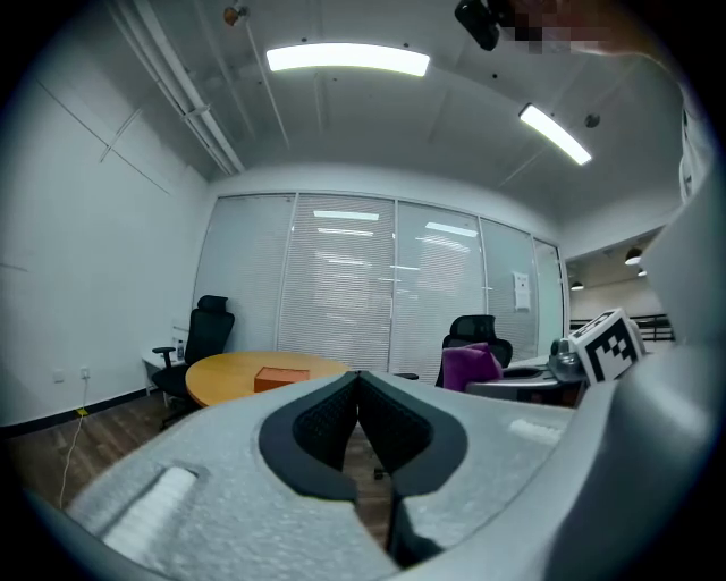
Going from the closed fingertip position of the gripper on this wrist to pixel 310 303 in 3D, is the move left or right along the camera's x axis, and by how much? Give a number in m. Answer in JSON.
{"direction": "left", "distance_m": 0.489}

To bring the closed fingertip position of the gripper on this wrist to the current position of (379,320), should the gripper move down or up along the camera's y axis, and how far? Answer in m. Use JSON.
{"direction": "down", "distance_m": 0.262}

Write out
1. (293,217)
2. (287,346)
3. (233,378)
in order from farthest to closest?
(293,217) > (287,346) > (233,378)

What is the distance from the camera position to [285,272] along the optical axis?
1.636m

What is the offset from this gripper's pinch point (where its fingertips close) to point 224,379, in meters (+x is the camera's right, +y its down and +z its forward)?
(-0.678, 0.400, 0.542)

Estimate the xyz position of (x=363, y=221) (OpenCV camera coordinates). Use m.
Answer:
(0.036, -0.706, 1.757)

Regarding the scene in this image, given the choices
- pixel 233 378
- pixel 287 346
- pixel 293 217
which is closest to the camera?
pixel 233 378

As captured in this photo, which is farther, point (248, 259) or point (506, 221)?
point (506, 221)

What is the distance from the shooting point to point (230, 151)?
55.26 inches

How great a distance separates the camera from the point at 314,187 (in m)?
1.771

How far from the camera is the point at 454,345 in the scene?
3.689ft

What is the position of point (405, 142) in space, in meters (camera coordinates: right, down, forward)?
(0.643, -2.066, 1.953)

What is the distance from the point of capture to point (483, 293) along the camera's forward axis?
173.0cm

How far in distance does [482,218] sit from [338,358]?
7.919 feet

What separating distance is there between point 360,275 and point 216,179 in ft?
7.948

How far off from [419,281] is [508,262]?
4.493ft

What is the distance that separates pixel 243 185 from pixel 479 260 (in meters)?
3.051

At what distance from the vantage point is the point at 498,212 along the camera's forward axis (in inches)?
75.28

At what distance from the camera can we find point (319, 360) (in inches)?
50.72

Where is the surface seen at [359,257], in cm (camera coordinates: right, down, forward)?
(-1.2, -31.1, 170.0)

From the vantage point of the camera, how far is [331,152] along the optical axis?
1.852 meters

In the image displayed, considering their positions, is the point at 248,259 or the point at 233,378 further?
the point at 248,259

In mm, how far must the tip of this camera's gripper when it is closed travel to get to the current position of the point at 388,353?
1607

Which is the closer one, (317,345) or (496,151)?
(317,345)

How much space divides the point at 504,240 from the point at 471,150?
161.9 centimetres

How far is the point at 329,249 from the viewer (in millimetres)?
1694

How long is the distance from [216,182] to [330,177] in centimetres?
164.0
